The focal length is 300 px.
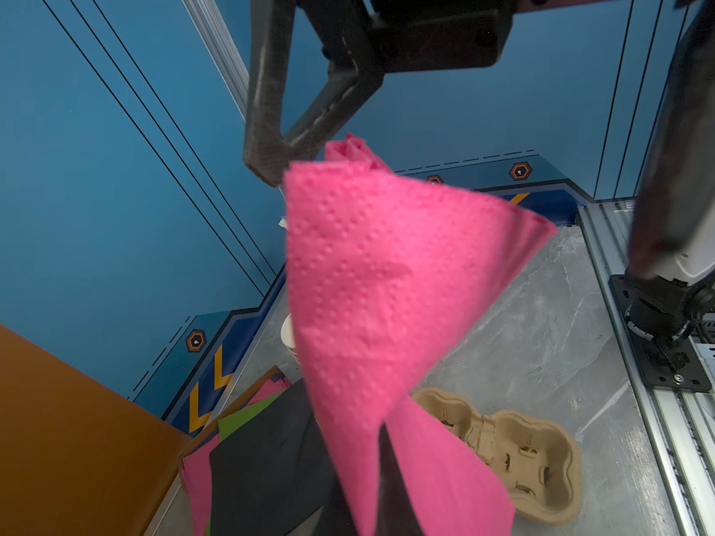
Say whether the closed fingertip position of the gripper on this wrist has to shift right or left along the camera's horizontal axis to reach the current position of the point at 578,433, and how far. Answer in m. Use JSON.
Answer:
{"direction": "right", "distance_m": 0.304}

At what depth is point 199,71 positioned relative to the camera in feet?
2.14

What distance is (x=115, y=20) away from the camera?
510 mm

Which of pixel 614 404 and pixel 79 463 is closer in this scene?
pixel 614 404

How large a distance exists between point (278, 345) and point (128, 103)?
1.684 ft

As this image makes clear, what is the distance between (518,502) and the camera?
341 mm

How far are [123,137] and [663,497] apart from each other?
901 mm

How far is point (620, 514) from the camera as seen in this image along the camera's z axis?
34.7cm

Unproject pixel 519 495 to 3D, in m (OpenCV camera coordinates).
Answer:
(0.192, 0.251, 0.353)

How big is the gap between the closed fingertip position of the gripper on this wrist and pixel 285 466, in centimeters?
45.2

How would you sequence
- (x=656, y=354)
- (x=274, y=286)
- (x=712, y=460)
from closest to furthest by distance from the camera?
(x=712, y=460) → (x=656, y=354) → (x=274, y=286)

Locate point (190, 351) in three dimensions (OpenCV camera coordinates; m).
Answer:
(-0.337, 0.157, 0.623)

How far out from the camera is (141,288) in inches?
21.46

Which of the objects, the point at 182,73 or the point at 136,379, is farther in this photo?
the point at 182,73

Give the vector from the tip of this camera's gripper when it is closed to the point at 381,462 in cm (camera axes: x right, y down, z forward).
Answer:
(0.3, -0.7, -2.4)

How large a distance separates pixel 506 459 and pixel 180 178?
2.350ft

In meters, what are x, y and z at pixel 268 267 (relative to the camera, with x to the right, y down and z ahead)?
(-0.242, -0.001, 0.830)

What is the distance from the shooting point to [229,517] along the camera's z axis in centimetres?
44.1

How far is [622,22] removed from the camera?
47.2cm

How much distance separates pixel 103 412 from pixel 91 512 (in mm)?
135

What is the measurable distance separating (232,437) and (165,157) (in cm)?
49.8

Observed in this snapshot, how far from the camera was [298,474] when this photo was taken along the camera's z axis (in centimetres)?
44.7

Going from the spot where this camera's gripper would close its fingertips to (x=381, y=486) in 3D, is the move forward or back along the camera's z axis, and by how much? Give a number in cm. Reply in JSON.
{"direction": "back", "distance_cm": 2.9}

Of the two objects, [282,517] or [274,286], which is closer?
[282,517]

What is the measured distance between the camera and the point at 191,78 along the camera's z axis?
0.63m

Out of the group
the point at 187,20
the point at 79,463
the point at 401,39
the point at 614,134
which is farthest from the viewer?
the point at 187,20

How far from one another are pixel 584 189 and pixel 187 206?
862 millimetres
